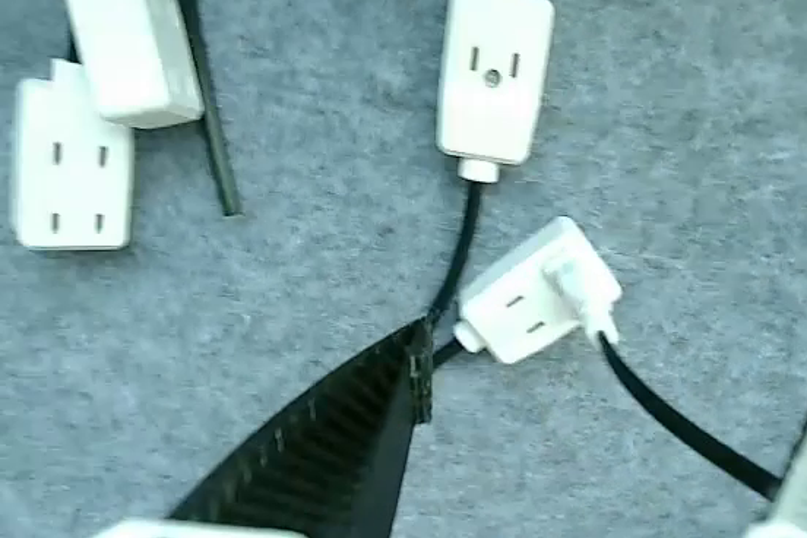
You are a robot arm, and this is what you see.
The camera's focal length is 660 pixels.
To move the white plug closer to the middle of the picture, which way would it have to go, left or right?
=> Left.
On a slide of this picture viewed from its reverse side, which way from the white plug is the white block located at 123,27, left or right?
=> Right.
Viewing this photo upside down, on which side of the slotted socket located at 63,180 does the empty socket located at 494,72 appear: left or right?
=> Left.
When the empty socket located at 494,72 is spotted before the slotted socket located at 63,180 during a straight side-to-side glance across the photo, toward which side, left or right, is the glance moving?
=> Left.
